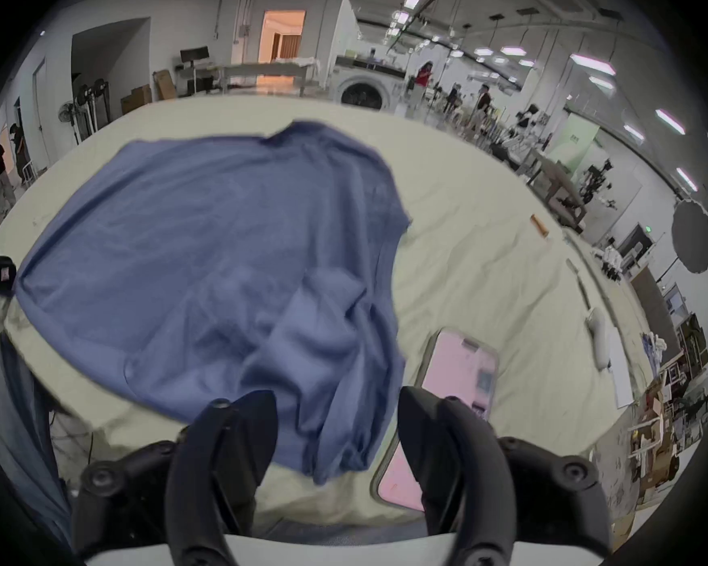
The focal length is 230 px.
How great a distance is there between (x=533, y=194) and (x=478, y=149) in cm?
35.7

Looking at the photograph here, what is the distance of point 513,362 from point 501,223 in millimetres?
319

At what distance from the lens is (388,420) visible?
15.7 cm

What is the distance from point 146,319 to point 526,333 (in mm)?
439

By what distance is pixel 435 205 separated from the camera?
366 millimetres

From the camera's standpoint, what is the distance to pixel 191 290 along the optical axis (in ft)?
0.597

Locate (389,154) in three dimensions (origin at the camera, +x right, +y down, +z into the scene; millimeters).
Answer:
(83, -290, 466)

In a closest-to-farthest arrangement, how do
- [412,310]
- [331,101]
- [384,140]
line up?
1. [412,310]
2. [384,140]
3. [331,101]

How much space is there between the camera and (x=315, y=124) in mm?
374

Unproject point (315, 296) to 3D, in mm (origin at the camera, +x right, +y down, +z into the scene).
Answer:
(-33, 12, 196)

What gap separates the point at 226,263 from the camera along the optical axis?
20.9cm

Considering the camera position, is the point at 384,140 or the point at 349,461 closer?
the point at 349,461

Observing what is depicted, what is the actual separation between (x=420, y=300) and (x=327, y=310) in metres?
0.107

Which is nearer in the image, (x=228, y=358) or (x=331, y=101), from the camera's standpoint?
(x=228, y=358)

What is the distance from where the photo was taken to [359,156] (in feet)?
1.272

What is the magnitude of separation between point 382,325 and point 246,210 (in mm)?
215

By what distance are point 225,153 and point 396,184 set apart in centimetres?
31.8

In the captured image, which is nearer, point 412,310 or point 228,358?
point 228,358

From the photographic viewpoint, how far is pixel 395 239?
0.925 ft

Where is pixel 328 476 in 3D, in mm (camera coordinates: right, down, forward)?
(-16, 137, 124)

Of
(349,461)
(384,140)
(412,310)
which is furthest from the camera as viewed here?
(384,140)

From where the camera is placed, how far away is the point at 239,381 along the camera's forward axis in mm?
149

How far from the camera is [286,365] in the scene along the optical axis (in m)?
0.151
